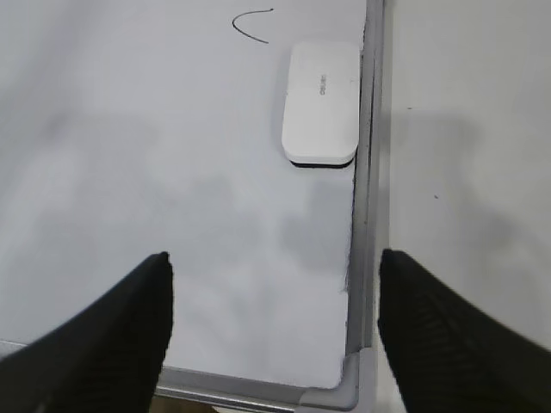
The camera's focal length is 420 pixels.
Is it point x=40, y=347 or point x=65, y=249 that's closer to the camera?
(A) point x=40, y=347 (B) point x=65, y=249
A
Distance from point x=380, y=63 to point x=65, y=249?
(A) 19.9 inches (B) 30.8 inches (C) 12.8 inches (D) 8.2 inches
C
Could you estimate how far point x=380, y=63 is from the camera?
(A) 7.5 inches (B) 3.5 inches (C) 16.1 inches
C
Do you think point x=95, y=359 or point x=538, y=135 is closer to the camera?
(A) point x=95, y=359 (B) point x=538, y=135
A
